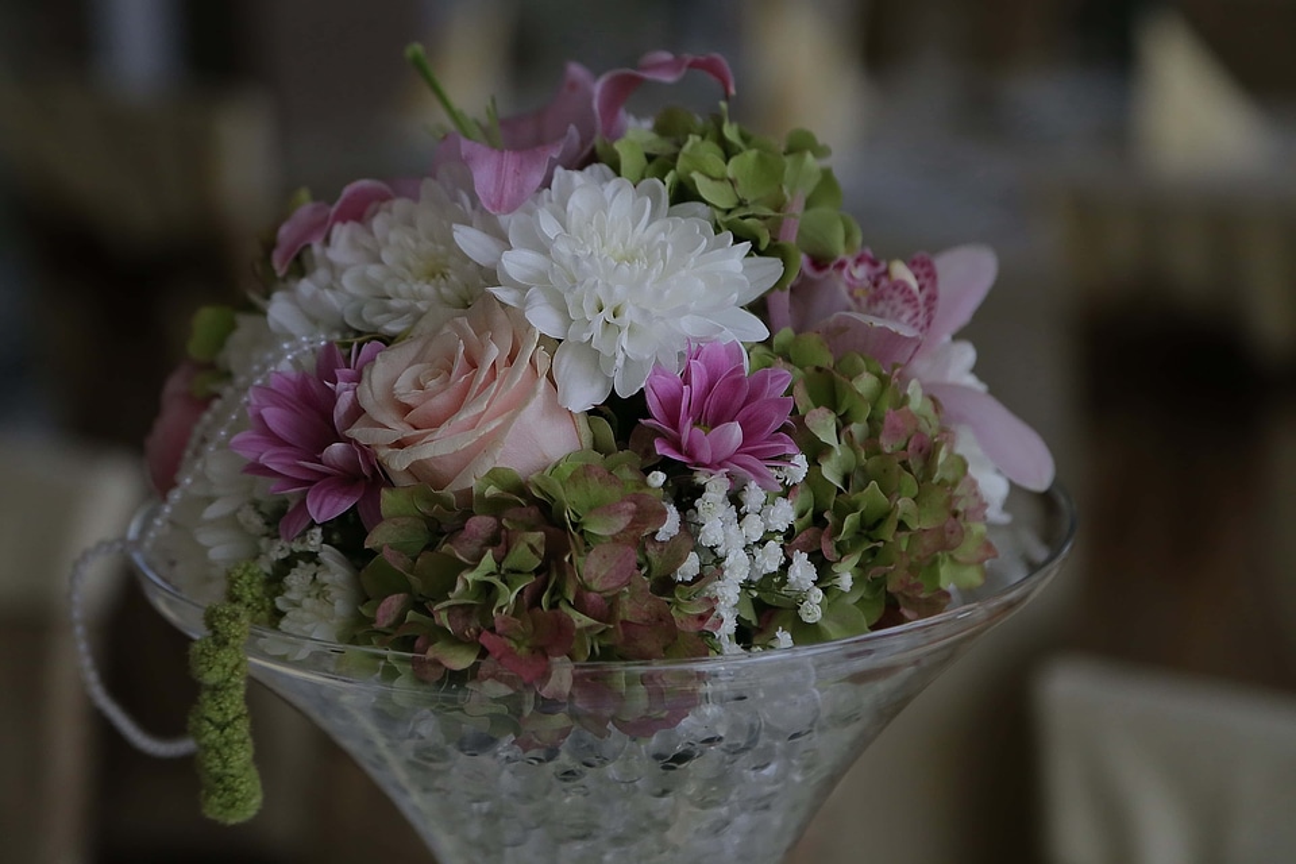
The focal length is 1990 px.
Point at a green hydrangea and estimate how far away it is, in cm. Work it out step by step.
Location: (875, 493)
Opposite edges: (818, 336), (907, 617)
Size in the image = sqrt((907 - 818)^2 + (617 - 336)^2) = 295 px
Real size ≈ 7.7 cm
Depth = focal length * real size / size in the image = 1990 * 7.7 / 295 = 51.9 cm
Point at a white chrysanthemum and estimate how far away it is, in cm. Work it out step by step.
Location: (620, 278)
Opposite edges: (461, 246), (763, 324)
Size in the image = sqrt((763 - 461)^2 + (324 - 246)^2) = 312 px
Real size ≈ 7.9 cm
Depth = focal length * real size / size in the image = 1990 * 7.9 / 312 = 50.4 cm
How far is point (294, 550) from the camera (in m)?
0.52
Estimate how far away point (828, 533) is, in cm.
50.6
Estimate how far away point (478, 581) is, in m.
0.48
